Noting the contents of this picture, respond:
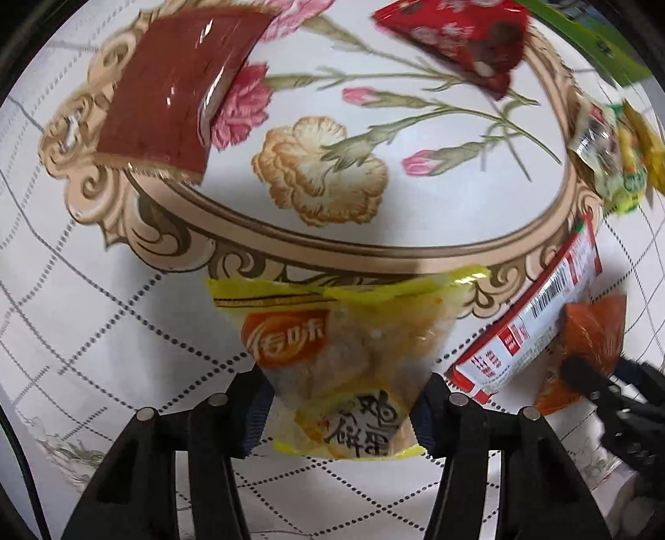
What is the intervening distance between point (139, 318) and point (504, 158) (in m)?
0.194

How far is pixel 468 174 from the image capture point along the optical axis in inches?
3.71

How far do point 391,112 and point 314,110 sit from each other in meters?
0.030

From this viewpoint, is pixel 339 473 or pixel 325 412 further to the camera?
pixel 339 473

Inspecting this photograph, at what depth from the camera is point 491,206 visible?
0.098 meters

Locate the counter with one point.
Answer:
(101, 311)

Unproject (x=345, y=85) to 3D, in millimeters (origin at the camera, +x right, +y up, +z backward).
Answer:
(5, 73, -85)

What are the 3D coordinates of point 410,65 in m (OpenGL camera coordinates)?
(0.032, 0.085, -0.080)

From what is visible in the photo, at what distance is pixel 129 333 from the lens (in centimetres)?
10.9

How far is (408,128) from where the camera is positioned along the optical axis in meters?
0.090

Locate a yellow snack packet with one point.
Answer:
(334, 353)

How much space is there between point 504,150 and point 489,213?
0.032m

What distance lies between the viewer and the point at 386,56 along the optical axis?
0.078 m

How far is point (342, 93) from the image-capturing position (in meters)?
0.086

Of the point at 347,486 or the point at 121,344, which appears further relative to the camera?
the point at 347,486

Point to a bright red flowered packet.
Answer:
[462, 39]

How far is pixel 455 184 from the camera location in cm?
9.5

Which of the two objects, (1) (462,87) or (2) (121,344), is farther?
(2) (121,344)

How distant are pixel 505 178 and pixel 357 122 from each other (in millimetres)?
70

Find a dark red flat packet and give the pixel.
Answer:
[181,94]

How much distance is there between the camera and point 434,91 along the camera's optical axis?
85mm
